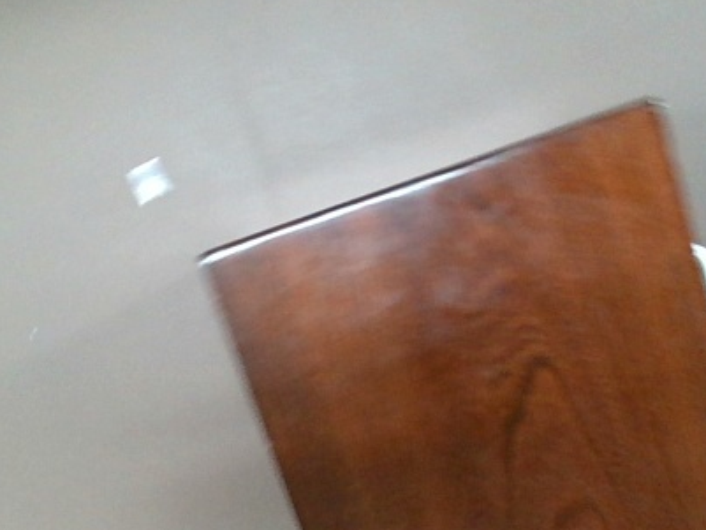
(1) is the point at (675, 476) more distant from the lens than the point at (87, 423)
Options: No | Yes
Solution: No
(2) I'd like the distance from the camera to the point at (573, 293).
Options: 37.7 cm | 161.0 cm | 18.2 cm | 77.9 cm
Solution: 37.7 cm
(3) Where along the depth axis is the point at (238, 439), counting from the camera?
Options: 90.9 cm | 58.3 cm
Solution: 58.3 cm
